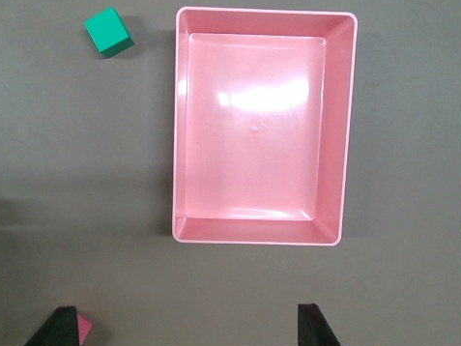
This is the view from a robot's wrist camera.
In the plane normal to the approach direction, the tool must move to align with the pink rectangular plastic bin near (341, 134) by 20.2 cm right and 7.3 cm up.
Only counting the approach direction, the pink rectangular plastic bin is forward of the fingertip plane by 39.0 cm.
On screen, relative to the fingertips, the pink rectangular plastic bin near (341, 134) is higher.
